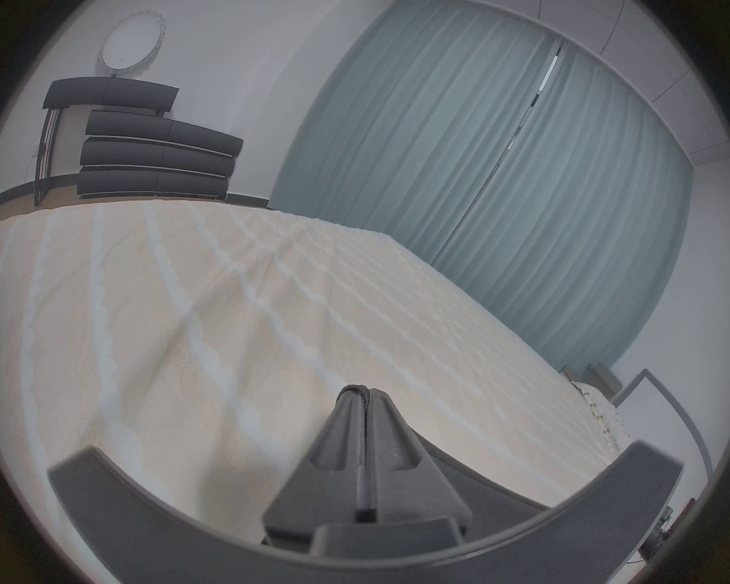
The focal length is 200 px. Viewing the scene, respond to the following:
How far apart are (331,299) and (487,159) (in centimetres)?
133.1

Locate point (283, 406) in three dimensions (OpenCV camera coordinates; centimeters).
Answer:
(-5.6, 7.9, 12.0)

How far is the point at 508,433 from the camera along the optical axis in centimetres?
20.1

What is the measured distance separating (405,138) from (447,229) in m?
0.699

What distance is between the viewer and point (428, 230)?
1.199 meters

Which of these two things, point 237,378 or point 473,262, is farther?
point 473,262

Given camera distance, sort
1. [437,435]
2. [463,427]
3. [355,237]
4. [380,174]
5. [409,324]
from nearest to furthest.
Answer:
[437,435] → [463,427] → [409,324] → [355,237] → [380,174]

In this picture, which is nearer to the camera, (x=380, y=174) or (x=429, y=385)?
(x=429, y=385)

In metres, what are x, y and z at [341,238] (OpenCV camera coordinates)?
(-0.065, -0.151, 0.542)

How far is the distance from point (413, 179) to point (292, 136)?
4.007ft

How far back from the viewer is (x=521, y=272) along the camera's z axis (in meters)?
1.023

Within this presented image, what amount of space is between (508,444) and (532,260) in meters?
1.226

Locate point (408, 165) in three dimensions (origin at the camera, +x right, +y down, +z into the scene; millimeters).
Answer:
(285, -837, 1152)

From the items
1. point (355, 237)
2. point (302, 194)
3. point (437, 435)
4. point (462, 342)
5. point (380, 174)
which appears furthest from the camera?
point (302, 194)

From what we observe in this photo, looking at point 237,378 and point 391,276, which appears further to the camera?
point 391,276

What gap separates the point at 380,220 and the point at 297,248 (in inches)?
42.72

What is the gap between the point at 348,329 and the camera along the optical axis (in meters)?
0.229

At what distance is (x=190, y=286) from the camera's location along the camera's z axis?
0.495 ft

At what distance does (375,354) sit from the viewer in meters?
0.217

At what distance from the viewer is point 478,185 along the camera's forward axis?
3.307ft

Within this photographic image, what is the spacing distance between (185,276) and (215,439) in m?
0.156

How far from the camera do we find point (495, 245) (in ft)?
3.462

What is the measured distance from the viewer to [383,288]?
393 millimetres
